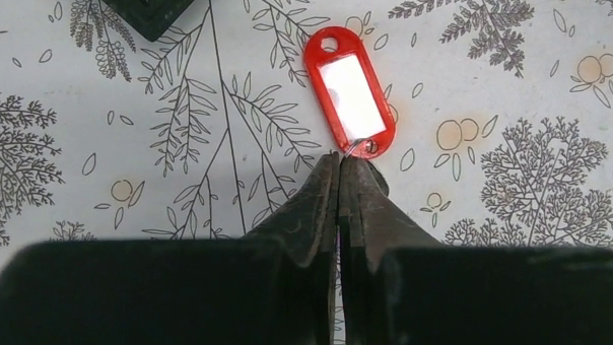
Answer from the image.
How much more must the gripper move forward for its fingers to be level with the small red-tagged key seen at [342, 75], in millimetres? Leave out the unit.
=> 29
